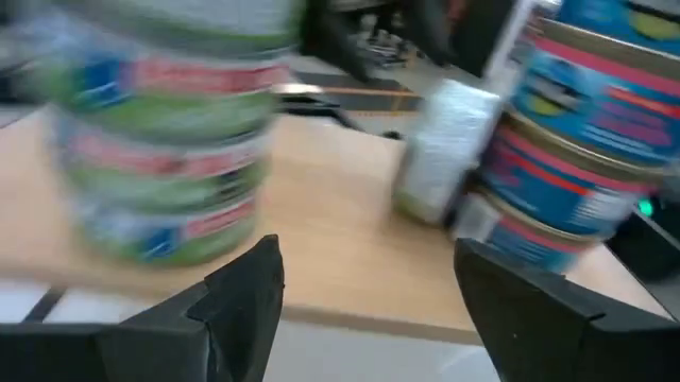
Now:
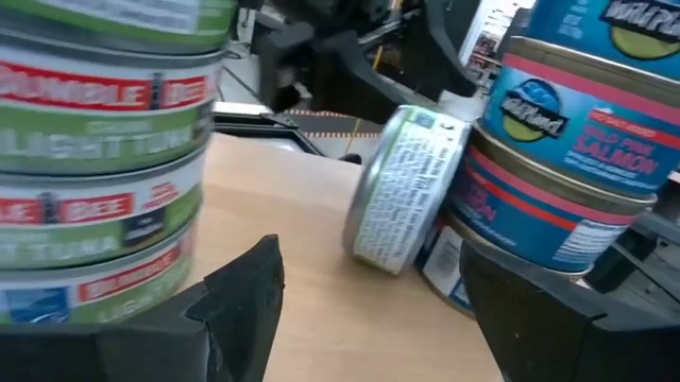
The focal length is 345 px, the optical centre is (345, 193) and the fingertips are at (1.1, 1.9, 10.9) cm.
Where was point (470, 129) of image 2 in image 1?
[502, 107]
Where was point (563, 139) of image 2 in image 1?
[583, 115]
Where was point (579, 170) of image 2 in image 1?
[597, 142]
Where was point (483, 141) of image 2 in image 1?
[512, 117]
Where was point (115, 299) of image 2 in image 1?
[212, 236]
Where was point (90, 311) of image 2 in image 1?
[195, 244]
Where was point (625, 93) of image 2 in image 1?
[644, 73]
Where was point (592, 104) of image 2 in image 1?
[612, 83]
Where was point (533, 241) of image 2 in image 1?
[553, 207]
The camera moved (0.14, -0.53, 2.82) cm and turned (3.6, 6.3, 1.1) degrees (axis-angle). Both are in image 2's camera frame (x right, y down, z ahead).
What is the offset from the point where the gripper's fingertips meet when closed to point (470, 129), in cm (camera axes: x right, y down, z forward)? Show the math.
Same point in image 1: (502, 107)
Lens distortion: small, but the parallax is too slight for a reliable depth
Depth by eye ≈ 16.6 cm
Right of the camera = (x - centre x) × depth / focal length = (470 - 345) × 16.6 / 345 = 6.0 cm
Down from the camera = (y - centre y) × depth / focal length = (129 - 193) × 16.6 / 345 = -3.1 cm
From the fingertips = (right, down, depth) - fingertips = (6.0, -3.1, 16.6) - (1.1, 1.9, 10.9) = (4.9, -5.0, 5.7) cm
Is that point where the fingertips would close? no
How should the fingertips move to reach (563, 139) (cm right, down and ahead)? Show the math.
Same point in image 1: (583, 115)
Lens distortion: small
With the camera's turn undone = (583, 115) rotated by (-3.6, -6.3, -1.1) degrees = (527, 138)
Parallax in x = 527 - 563 = -36 px
Pixels from centre = 527 - 345 = 182 px
Depth = (focal length × move right - pixels from centre × move ahead) / parallax = (345 × 0.14 - 182 × 2.82) / (-36) = (48.3 - 513.24) / (-36) = -464.94 / (-36) = 12.9 cm
Right of the camera = (x - centre x) × depth / focal length = (563 - 345) × 12.9 / 345 = 8.2 cm
Down from the camera = (y - centre y) × depth / focal length = (139 - 193) × 12.9 / 345 = -2.0 cm
From the fingertips = (right, down, depth) - fingertips = (8.2, -2.0, 12.9) - (1.1, 1.9, 10.9) = (7.1, -3.9, 2.0) cm
Is that point where the fingertips would close? no
